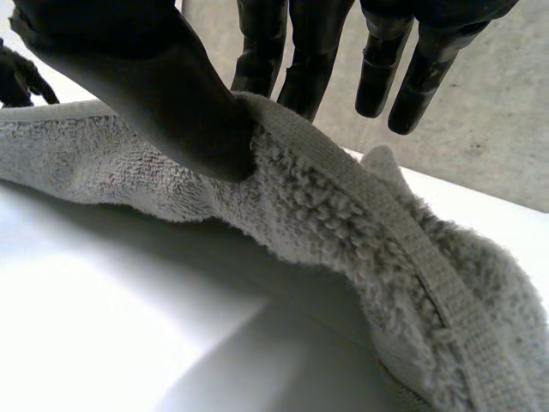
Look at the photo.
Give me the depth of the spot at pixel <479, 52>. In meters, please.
0.574 meters

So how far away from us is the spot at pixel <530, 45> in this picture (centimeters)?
53.5 centimeters

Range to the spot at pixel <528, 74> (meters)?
0.544 meters

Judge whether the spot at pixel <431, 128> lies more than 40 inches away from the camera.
No

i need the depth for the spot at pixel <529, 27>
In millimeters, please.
531 millimeters

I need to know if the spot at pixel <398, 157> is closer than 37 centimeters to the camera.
No

